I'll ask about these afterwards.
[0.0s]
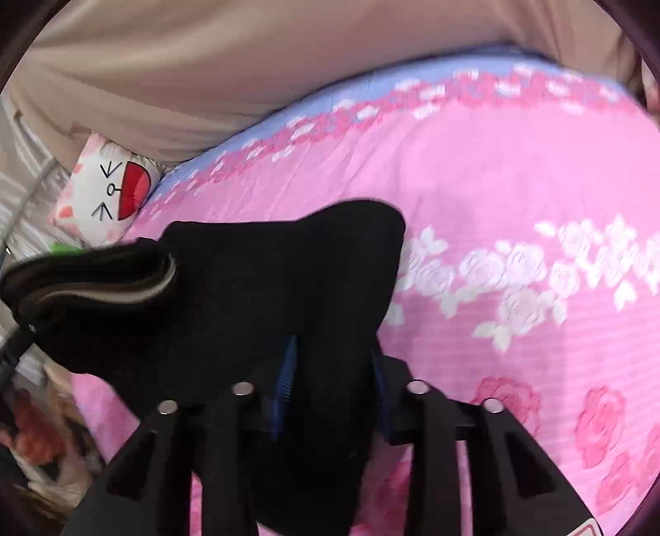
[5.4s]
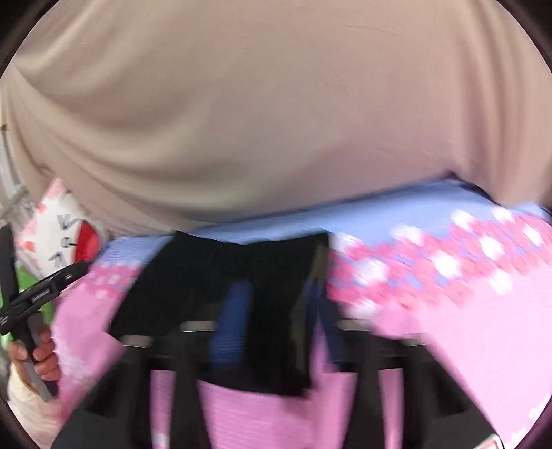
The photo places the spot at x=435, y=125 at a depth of 16.9cm.
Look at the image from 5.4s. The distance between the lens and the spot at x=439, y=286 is 18.2cm.
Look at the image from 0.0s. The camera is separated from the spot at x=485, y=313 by 10.9cm.
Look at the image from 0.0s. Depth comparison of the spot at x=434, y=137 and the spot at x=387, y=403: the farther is the spot at x=434, y=137.
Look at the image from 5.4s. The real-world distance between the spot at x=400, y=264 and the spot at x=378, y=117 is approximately 16.8cm.
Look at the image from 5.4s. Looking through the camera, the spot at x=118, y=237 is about 63.3cm away.
